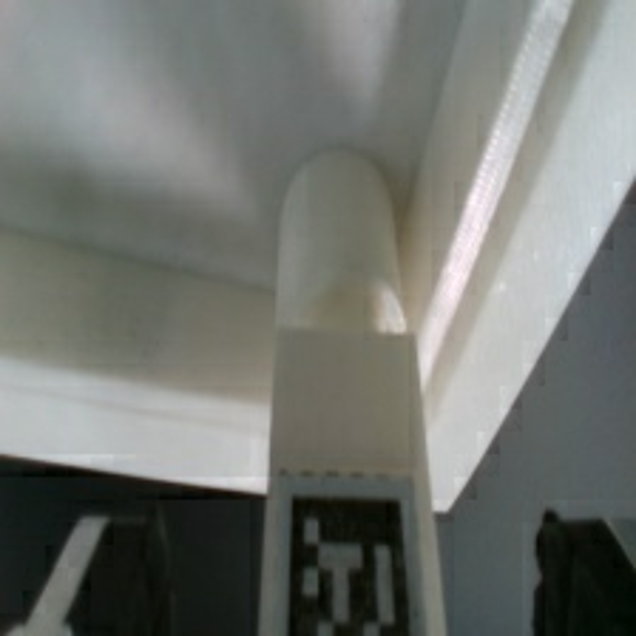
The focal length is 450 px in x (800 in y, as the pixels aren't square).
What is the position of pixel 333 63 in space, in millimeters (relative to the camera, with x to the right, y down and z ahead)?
(3, -34, 108)

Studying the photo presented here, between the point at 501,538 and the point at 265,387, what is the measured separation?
0.520 ft

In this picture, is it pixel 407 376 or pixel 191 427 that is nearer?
pixel 407 376

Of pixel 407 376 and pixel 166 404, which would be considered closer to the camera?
pixel 407 376

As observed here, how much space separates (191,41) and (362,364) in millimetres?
58

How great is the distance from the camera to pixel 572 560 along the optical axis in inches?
2.95

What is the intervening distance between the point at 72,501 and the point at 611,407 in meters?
0.229

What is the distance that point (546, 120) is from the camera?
89 millimetres

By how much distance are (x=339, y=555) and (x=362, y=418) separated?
0.055 feet

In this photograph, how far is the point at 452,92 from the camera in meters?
0.107

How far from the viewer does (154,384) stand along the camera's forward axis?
11.9 centimetres

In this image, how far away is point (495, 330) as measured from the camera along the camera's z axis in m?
0.114

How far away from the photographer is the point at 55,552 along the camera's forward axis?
8.50 inches

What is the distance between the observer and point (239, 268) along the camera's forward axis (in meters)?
0.136

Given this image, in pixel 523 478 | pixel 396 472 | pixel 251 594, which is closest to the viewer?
pixel 396 472

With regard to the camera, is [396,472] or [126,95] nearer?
[396,472]

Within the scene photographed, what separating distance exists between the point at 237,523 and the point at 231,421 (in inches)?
3.64

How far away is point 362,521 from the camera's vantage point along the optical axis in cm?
8.1

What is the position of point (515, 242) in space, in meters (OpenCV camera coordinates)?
(0.044, -0.009, 0.102)

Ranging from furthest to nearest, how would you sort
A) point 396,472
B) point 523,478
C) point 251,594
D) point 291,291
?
point 251,594 → point 523,478 → point 291,291 → point 396,472

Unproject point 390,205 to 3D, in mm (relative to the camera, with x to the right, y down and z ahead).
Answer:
(19, -17, 123)

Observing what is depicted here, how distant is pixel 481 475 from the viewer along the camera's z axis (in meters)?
0.202

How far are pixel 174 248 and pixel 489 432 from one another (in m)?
0.098
